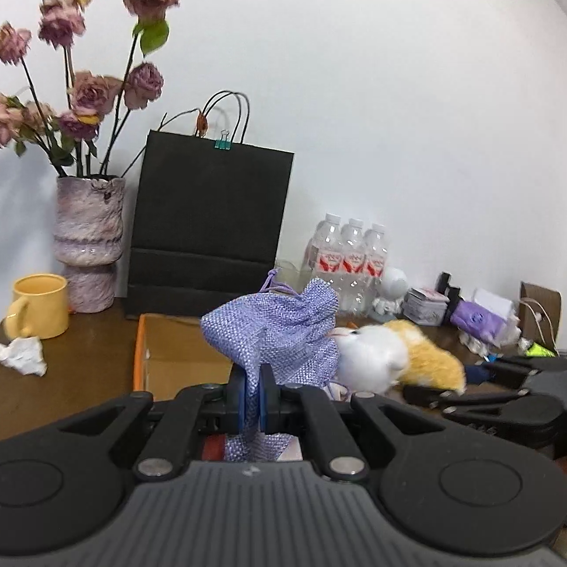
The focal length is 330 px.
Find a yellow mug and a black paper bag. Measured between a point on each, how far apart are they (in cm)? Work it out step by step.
Yellow mug: at (39, 313), depth ~ 41.7 cm
Black paper bag: at (210, 225), depth ~ 54.8 cm
Offset in the image plane ~ 28.8 cm
Depth offset = 54.8 - 41.7 = 13.1 cm
Distance = sqrt(offset in the image plane**2 + depth offset**2) = sqrt(28.8**2 + 13.1**2) = 31.6 cm
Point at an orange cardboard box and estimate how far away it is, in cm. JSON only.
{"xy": [166, 348], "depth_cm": 45.1}
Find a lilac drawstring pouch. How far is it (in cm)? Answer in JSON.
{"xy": [276, 335], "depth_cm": 14.7}
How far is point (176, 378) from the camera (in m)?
0.424
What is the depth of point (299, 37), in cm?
54.8
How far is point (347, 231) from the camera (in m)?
0.713
